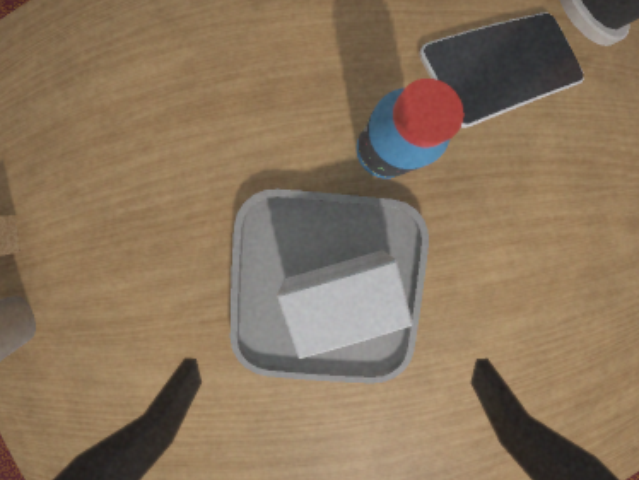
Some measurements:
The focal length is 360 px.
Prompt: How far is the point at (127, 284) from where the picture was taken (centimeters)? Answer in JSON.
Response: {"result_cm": 26.4}

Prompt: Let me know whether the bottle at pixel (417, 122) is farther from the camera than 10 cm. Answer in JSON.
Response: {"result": true}

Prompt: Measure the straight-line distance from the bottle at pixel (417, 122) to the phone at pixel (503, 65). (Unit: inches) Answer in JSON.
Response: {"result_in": 6.7}

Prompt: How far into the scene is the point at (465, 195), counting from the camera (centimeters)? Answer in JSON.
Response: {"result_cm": 25.7}

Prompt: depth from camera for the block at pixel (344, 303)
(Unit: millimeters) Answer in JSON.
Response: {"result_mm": 209}

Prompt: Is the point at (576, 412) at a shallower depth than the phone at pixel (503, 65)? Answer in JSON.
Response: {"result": false}

